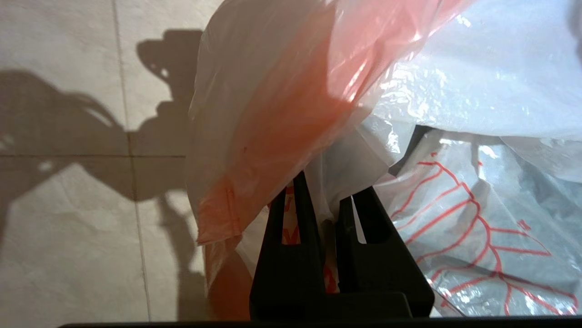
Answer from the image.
the spot at (192, 63) z distance from camera: 35.5 centimetres
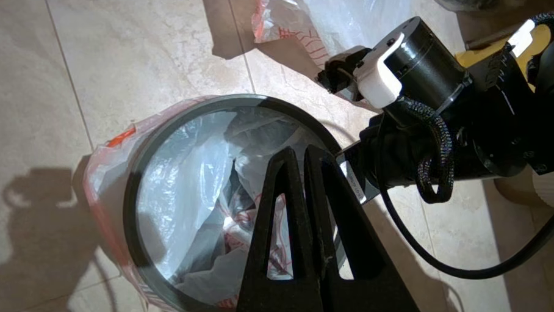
the spot at (466, 53) z distance from camera: 86.2 centimetres
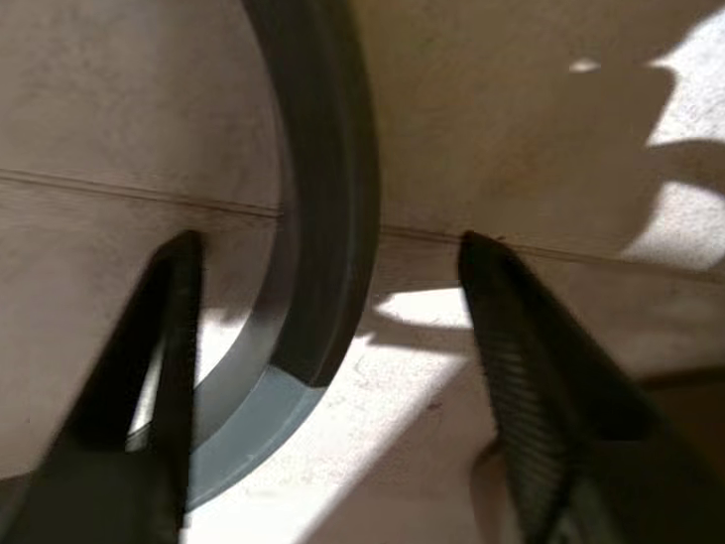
the spot at (56, 42) z distance from camera: 9.7 centimetres
